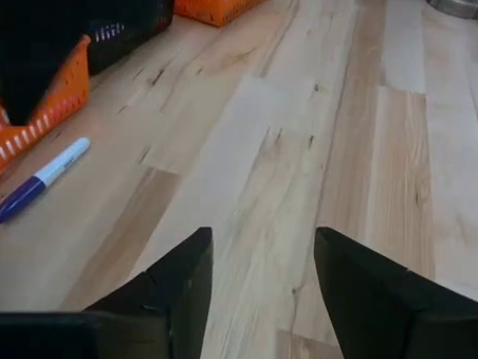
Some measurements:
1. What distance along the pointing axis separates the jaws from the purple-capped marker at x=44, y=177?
about 0.130 m
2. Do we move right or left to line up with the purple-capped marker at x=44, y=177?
left
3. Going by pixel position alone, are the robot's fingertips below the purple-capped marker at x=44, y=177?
yes
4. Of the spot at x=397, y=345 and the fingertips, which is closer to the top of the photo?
the fingertips
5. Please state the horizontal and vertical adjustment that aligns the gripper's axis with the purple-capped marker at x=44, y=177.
left: 0.145 m, down: 0.021 m
